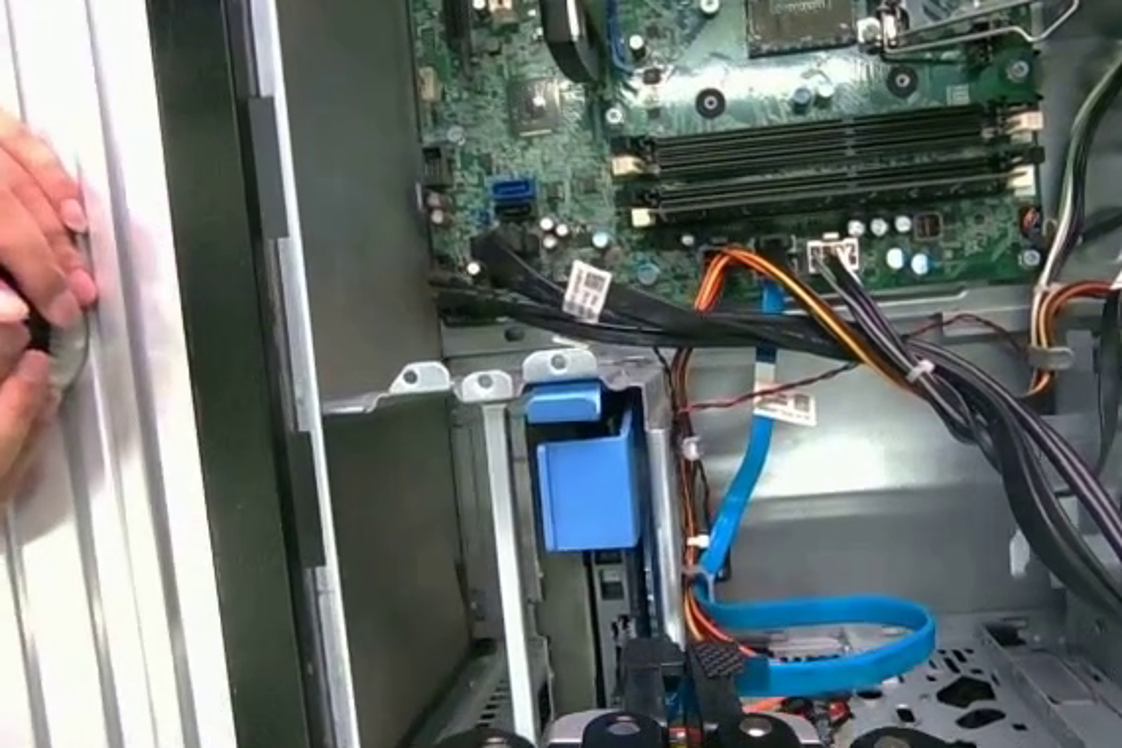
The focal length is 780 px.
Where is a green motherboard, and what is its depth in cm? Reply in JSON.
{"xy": [745, 115], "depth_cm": 31.2}
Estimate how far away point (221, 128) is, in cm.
17.1
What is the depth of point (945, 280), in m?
0.309
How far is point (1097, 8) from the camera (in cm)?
28.0
